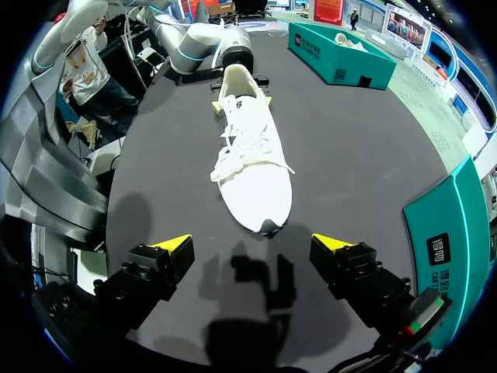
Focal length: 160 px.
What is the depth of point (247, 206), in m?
0.199
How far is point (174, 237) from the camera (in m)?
0.234
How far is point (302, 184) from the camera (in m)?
0.264
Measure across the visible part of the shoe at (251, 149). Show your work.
Physical size ≈ 9.5 cm
Edge pixels: (216, 163), (279, 140)
Size in pixels = sqrt((279 - 216)^2 + (163 - 140)^2) = 67 px
